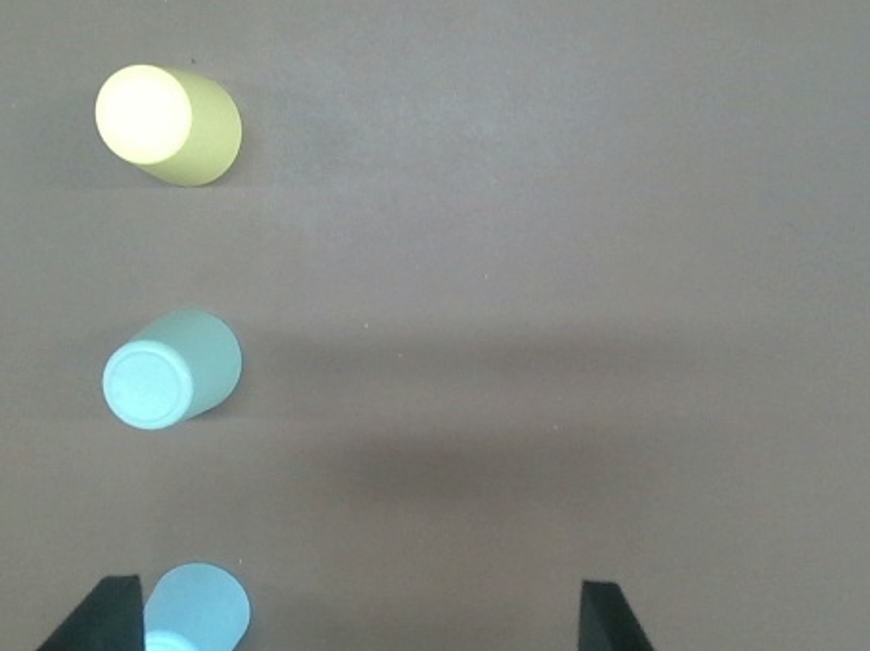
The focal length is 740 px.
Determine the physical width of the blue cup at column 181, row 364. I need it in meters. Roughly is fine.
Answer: Just about 0.06 meters.
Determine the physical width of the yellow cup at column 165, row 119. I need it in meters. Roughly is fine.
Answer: Just about 0.06 meters.
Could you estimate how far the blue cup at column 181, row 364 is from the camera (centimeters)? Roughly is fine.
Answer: Roughly 45 centimeters.
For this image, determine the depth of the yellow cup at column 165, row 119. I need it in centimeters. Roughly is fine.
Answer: Looks like 42 centimeters.
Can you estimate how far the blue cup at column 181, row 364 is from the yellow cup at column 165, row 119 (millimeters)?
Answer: The distance is about 144 millimeters.
